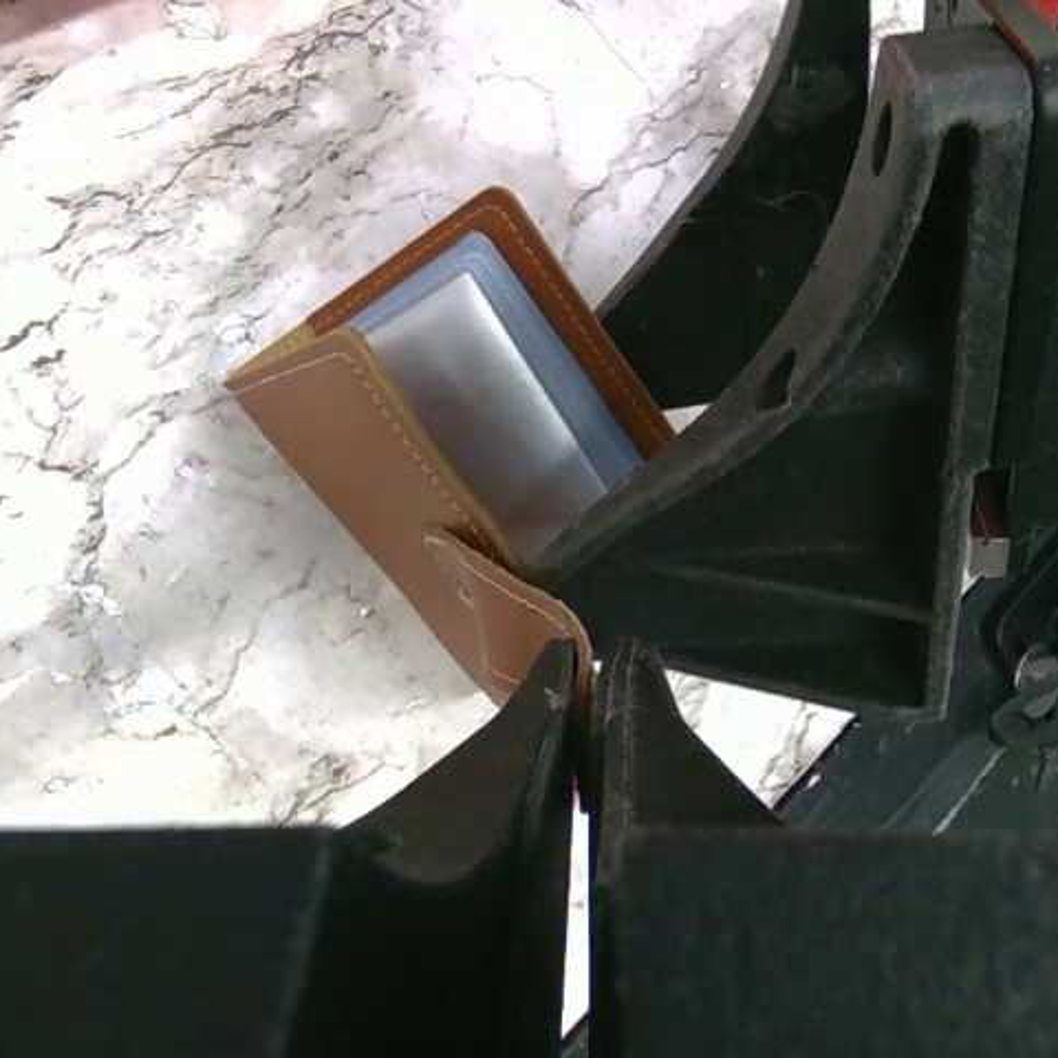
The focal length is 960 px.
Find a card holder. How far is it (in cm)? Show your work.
Location: (448, 397)
Opposite edges: (371, 552), (626, 363)
Size in the image = sqrt((626 - 371)^2 + (552 - 363)^2) = 317 px
Physical size ≈ 7.4 cm
Distance = focal length * physical size / size in the image = 960 * 7.4 / 317 = 22.4 cm
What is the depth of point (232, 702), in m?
0.226
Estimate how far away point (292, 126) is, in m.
0.226
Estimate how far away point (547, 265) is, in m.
0.207
